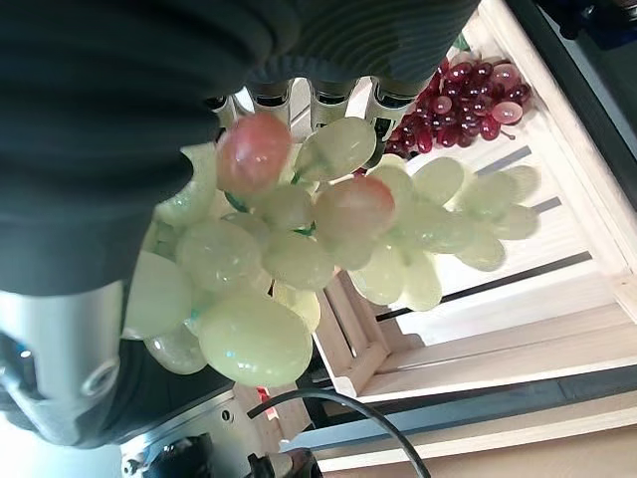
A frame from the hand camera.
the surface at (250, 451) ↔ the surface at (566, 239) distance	421 mm
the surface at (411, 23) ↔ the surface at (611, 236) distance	406 mm
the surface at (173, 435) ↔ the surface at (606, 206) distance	405 mm
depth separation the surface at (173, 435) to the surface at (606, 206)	141 mm
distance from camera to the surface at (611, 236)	336 mm
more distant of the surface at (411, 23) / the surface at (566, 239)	the surface at (566, 239)
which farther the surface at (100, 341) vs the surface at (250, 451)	the surface at (250, 451)
